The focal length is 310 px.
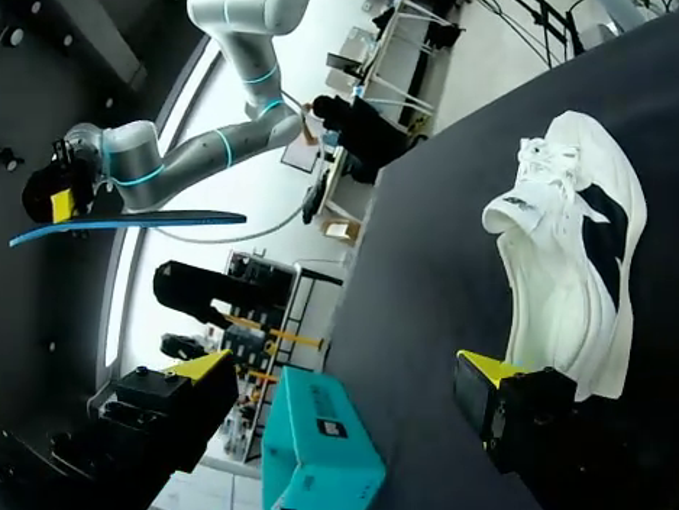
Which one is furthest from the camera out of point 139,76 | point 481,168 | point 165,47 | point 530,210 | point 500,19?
point 165,47

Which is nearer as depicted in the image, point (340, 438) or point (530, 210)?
point (530, 210)

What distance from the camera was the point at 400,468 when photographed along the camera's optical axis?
394 mm

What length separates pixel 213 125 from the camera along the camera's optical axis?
2.971m

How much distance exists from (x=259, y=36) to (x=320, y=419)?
740 millimetres

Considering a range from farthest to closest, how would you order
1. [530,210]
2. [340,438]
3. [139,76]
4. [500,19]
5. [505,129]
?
1. [139,76]
2. [500,19]
3. [340,438]
4. [505,129]
5. [530,210]

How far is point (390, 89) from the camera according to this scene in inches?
122.23

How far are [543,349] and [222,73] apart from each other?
381.0 centimetres

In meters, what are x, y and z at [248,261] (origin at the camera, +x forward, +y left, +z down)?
(2.831, 0.869, 0.067)

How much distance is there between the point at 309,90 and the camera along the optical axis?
3.180 meters

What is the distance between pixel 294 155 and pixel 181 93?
1.434 m

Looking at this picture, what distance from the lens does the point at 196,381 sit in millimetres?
80

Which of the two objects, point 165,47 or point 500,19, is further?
point 165,47

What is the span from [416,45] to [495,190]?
4175mm

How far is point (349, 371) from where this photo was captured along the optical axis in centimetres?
74.9

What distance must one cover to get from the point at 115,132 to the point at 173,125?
2.841m

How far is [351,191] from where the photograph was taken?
3279 millimetres

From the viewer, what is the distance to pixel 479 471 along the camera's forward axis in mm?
257

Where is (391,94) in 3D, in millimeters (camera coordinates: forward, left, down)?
(3165, -600, -1849)

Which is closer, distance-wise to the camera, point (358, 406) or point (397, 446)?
point (397, 446)

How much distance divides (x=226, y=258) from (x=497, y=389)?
3.301 m

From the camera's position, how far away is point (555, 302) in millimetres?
202

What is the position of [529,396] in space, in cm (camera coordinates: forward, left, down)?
(6.6, -5.2, 4.0)
